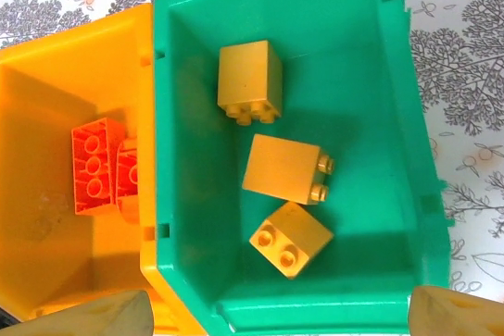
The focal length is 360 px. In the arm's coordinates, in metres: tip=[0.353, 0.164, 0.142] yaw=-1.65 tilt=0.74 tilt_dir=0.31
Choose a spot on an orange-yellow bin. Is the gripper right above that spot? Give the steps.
Orange-yellow bin: pixel (32, 149)
Spot straight below the gripper: (345, 276)
Gap right in the picture ≈ -0.189 m
Gap up in the picture ≈ 0.080 m
Picture right, in the arm's axes = (cos(yaw), sin(yaw)) = (cos(-1.65), sin(-1.65)) = (-0.079, -0.997)
Picture up, in the arm's axes = (-sin(yaw), cos(yaw)) = (0.997, -0.079)
Move = gap right * picture right + gap up * picture up = -0.189 * (-0.079, -0.997) + 0.080 * (0.997, -0.079) = (0.095, 0.182) m
New position = tip + move = (0.353, 0.164) + (0.095, 0.182) = (0.448, 0.346) m
Distance to move = sqrt(0.095^2 + 0.182^2) = 0.205 m
Lined up (within 0.02 m)? 0.205 >= 0.02, so no
